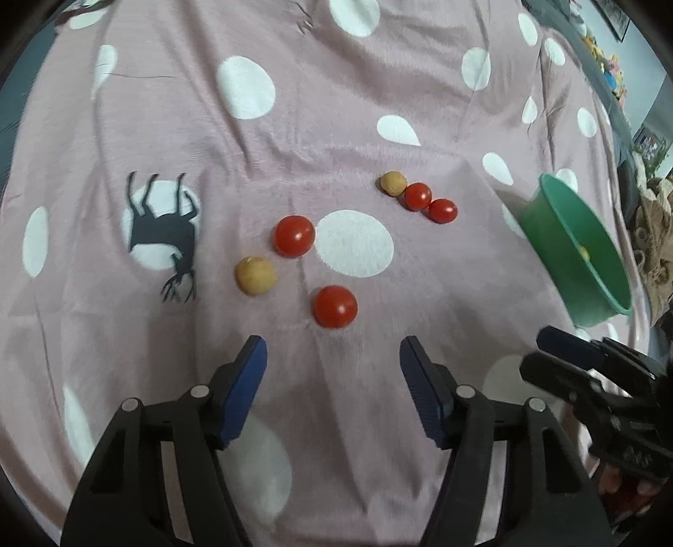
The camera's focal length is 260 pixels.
Comparing how far the pink dotted cloth at x=295, y=126 and the tan fruit at x=255, y=276 are from the camera, the farther is the pink dotted cloth.
The distance between the lens and the point at x=277, y=152 is 8.6 inches.
The distance from the camera to the point at x=409, y=204 is 9.4 inches.
A string stretched from the point at x=121, y=215 to the point at x=196, y=267 would measure 3.5 inches.
Depth comparison of the point at x=360, y=120 and the point at x=196, y=267: the farther is the point at x=360, y=120.
Along the camera's viewing axis, the point at x=280, y=475 is 3.9 inches out.
The Euclidean distance from the pink dotted cloth at x=295, y=126 to the tan fruit at x=255, y=276 measures 6.2 inches.
